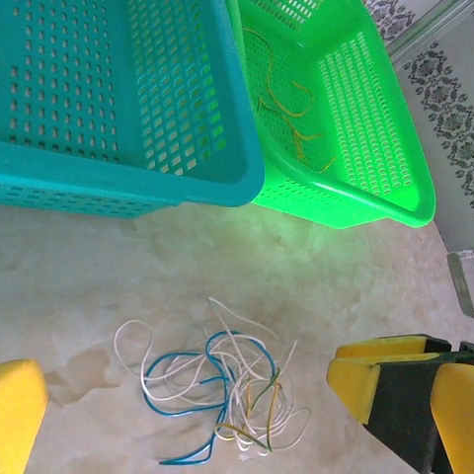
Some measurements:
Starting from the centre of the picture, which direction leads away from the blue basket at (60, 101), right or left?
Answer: right
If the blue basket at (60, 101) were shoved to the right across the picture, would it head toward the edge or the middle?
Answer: the middle
